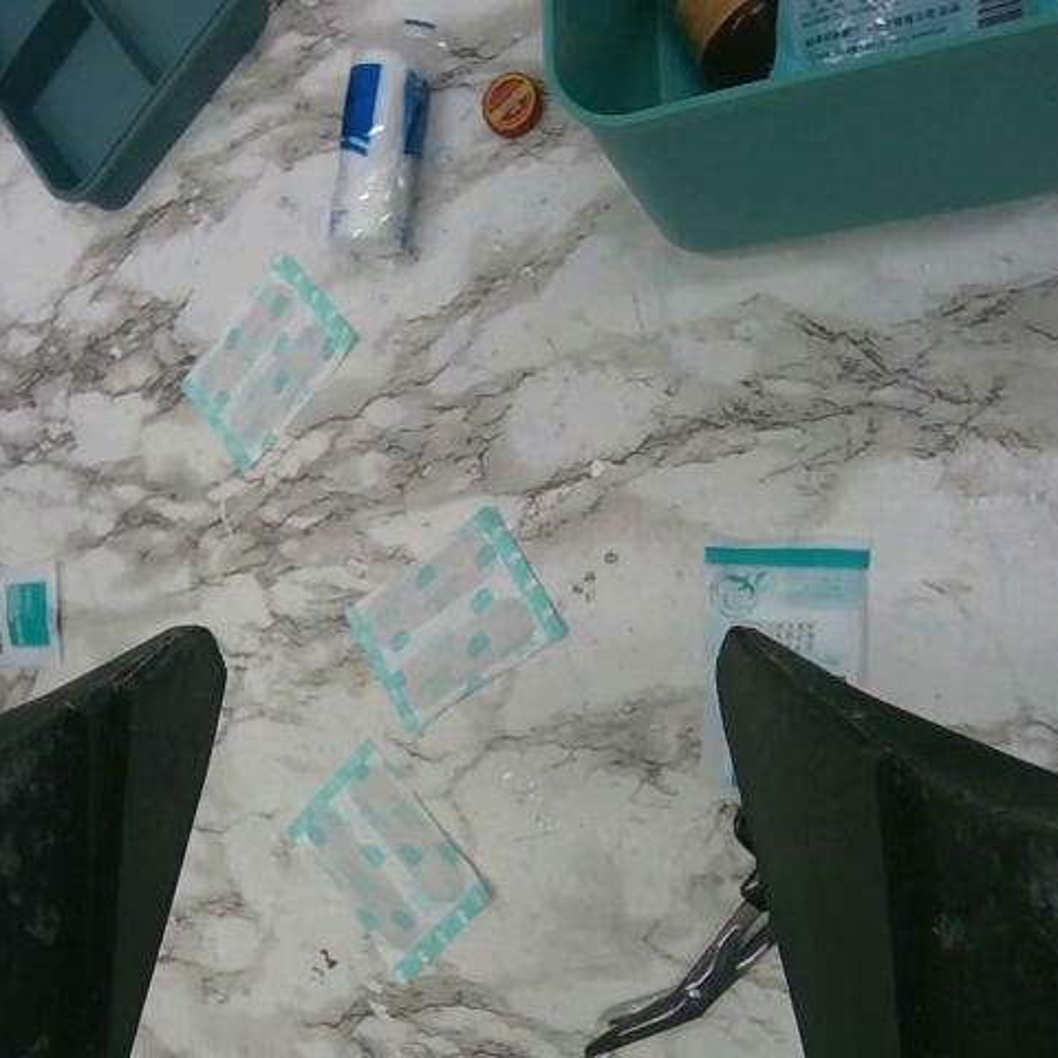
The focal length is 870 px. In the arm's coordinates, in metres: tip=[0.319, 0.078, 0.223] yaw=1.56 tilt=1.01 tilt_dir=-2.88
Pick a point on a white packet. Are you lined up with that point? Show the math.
White packet: at (3, 616)
Where the gripper would land, going straight down: (701, 623)
Gap right in the picture ≈ -0.393 m
Gap up in the picture ≈ 0.007 m
Picture right, in the arm's axes = (cos(yaw), sin(yaw)) = (cos(1.56), sin(1.56)) = (0.011, 1.000)
Picture up, in the arm's axes = (-sin(yaw), cos(yaw)) = (-1.000, 0.011)
Move = gap right × picture right + gap up × picture up = -0.393 × (0.011, 1.000) + 0.007 × (-1.000, 0.011) = (-0.011, -0.393) m
Target = tip + move = (0.319, 0.078) + (-0.011, -0.393) = (0.308, -0.315) m
Distance to move = √((-0.011)² + (-0.393)²) = 0.393 m
Lined up (within 0.02 m)? 0.393 ≥ 0.02, so no
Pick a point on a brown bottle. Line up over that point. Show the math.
Brown bottle: at (719, 34)
Where the gripper would land, going straight down: (701, 623)
Gap right in the picture ≈ 0.025 m
Gap up in the picture ≈ 0.206 m
Picture right, in the arm's axes = (cos(yaw), sin(yaw)) = (cos(1.56), sin(1.56)) = (0.011, 1.000)
Picture up, in the arm's axes = (-sin(yaw), cos(yaw)) = (-1.000, 0.011)
Move = gap right × picture right + gap up × picture up = 0.025 × (0.011, 1.000) + 0.206 × (-1.000, 0.011) = (-0.206, 0.027) m
Target = tip + move = (0.319, 0.078) + (-0.206, 0.027) = (0.113, 0.105) m
Distance to move = √((-0.206)² + 0.027²) = 0.208 m
Lined up before the move (within 0.02 m)? 0.208 ≥ 0.02, so no
